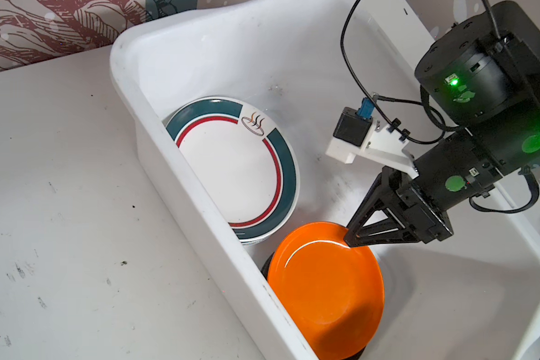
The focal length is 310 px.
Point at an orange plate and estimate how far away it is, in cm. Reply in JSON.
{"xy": [324, 277], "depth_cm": 38.7}
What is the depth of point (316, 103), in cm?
45.4
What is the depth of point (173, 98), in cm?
35.4
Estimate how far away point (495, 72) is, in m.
0.227
